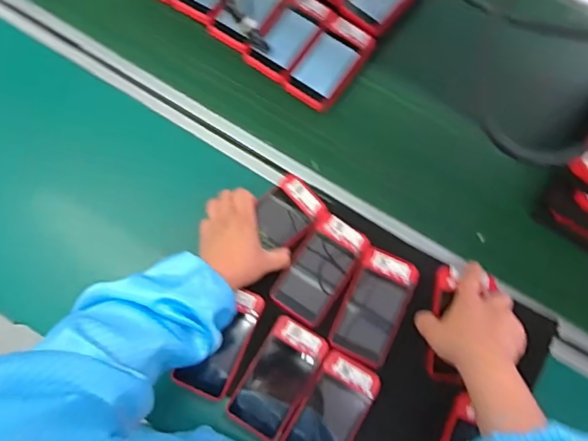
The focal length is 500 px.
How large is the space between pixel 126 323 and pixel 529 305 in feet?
1.513

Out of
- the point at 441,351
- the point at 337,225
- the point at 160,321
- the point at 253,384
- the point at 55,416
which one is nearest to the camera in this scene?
the point at 55,416

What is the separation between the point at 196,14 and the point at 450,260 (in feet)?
1.434

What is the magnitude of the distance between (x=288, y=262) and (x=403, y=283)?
0.422 feet

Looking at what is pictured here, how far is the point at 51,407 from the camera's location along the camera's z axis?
0.275 metres

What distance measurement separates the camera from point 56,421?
0.859ft

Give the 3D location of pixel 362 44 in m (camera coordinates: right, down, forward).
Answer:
(0.087, -0.224, 0.642)

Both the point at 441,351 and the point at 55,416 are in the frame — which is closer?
the point at 55,416

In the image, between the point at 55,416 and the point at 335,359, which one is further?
the point at 335,359

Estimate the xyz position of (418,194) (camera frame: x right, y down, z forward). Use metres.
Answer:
(0.161, -0.034, 0.660)

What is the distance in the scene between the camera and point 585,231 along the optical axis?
0.591 metres

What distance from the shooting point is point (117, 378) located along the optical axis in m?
0.335

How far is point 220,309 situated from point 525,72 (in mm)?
609

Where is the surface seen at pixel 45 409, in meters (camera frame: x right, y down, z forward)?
(-0.140, 0.106, 0.271)

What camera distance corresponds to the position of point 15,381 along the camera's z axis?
0.967 ft

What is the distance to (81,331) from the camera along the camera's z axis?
0.349 metres

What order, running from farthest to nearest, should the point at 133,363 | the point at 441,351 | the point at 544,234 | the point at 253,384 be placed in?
the point at 253,384 > the point at 544,234 > the point at 441,351 > the point at 133,363

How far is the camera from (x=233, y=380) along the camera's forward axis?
0.529 meters

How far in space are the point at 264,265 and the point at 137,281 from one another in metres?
0.161

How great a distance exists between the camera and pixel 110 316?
14.63 inches

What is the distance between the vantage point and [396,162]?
2.207ft

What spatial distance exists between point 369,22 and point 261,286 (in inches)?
14.41

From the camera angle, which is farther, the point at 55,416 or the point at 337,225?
the point at 337,225
